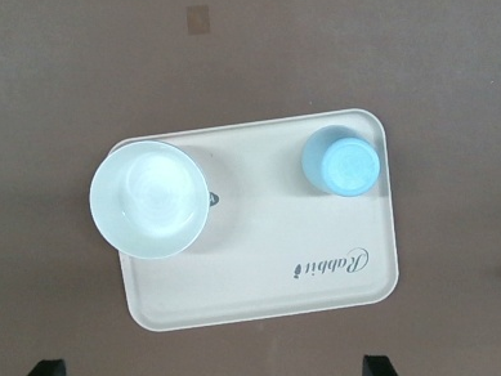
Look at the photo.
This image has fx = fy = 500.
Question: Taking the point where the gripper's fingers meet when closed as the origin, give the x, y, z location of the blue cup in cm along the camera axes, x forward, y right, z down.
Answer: (29.4, 9.4, -7.4)

